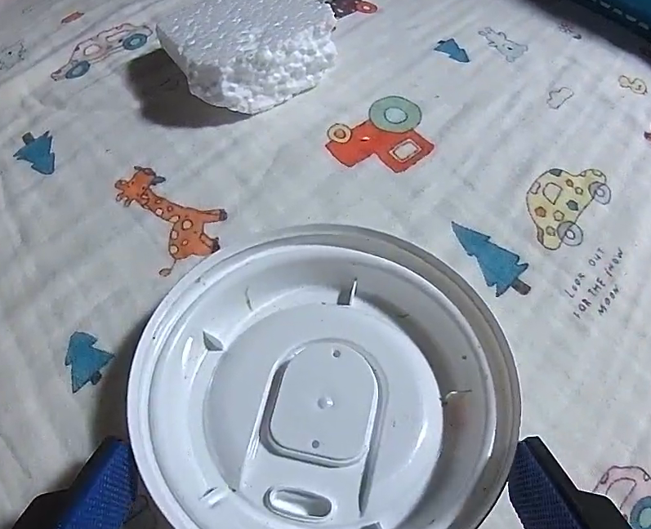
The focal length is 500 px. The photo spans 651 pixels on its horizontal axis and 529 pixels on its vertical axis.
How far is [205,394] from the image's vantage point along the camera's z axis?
0.401 ft

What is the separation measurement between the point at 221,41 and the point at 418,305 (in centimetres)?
12.3

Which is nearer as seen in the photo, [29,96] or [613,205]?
[613,205]

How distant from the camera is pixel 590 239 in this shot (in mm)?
162

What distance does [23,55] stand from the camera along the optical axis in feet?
0.727

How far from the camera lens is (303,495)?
11.0 cm

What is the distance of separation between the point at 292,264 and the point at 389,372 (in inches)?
1.52

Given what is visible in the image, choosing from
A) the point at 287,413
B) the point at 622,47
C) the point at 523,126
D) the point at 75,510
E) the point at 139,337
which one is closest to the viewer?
the point at 75,510

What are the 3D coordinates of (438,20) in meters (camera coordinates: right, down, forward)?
(0.057, -0.125, 0.231)

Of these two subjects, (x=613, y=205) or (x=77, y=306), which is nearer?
(x=77, y=306)

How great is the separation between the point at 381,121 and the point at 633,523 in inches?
6.48

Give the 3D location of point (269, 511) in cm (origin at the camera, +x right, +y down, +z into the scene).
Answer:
(-1.3, 5.7, 10.7)

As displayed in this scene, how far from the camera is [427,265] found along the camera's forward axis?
0.437 ft

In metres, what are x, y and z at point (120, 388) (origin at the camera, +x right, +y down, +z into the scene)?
(-0.059, 0.034, 0.132)

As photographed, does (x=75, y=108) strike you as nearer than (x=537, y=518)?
No

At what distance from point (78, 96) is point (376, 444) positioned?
191 mm

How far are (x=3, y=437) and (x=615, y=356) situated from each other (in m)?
0.190

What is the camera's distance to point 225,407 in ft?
0.397

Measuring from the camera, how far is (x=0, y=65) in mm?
218

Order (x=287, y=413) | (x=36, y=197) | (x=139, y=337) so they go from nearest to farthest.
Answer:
(x=287, y=413) < (x=139, y=337) < (x=36, y=197)

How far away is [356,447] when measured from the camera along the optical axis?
116 millimetres

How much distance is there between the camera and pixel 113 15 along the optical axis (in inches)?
9.30

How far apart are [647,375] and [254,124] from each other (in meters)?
0.165
